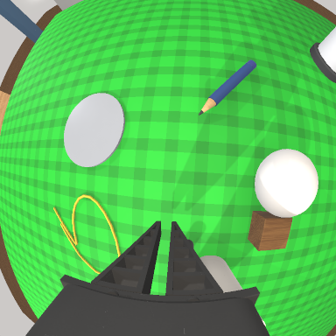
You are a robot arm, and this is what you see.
**Question:** The marker: how far in front of the fingers, along the direction the hand points?
**Answer:** Around 16 millimeters

**Question:** If you want to line up with the coaster at [94, 129], is it a left or a right move?
**Answer:** Left

**Question:** in gripper-cam coordinates, is the coaster at [94, 129] an up move or a down move?
**Answer:** Up

**Question:** What forward distance along the gripper's pointing direction separates the fingertips from the coaster at [94, 129]?
**Answer:** Around 35 millimeters

**Question:** State whether the marker appears left or right of the gripper.
**Answer:** Right

**Question:** How far above or below the gripper's pointing line is the marker in the wrist camera image?
**Answer:** 152 millimeters up

